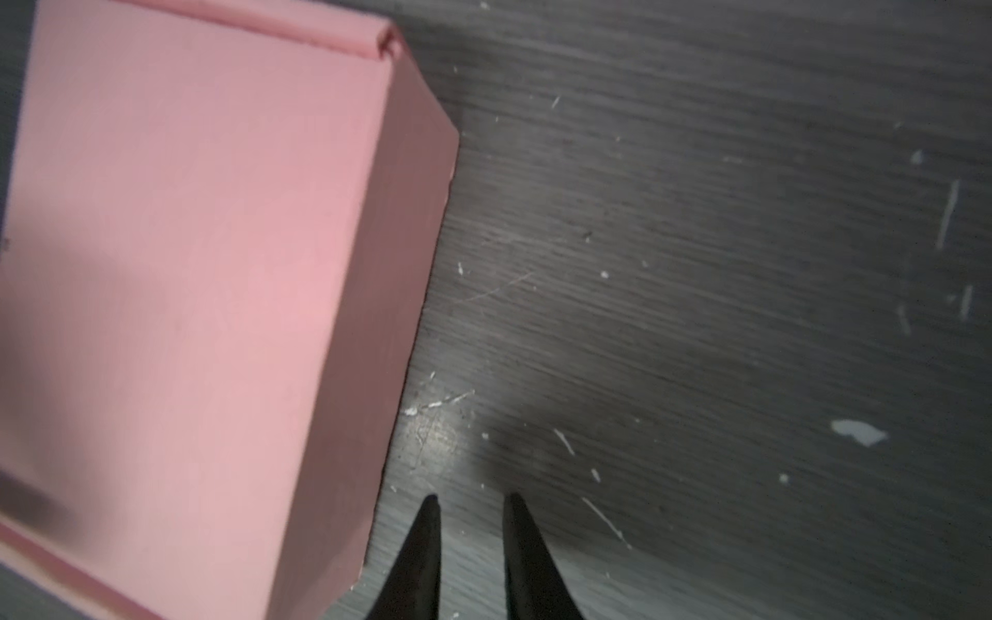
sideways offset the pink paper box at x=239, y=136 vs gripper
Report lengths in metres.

Around 0.052 m left.

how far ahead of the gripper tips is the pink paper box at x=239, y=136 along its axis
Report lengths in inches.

About 1.1 in.

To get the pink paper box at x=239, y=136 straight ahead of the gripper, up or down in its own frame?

It's up.

